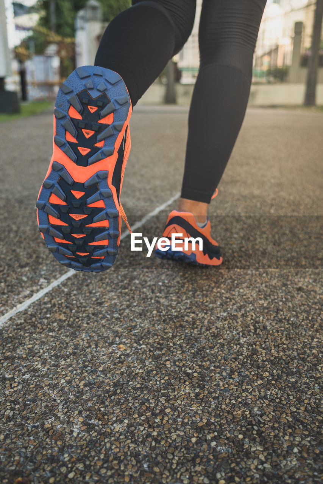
Give your best guess for how wide the orange and blue running shoe at pixel 86,170 is. Answer in cm.
Answer: around 10 cm
How long is the orange and blue running shoe at pixel 86,170, measured along its longest visible side in cm?
Answer: around 27 cm
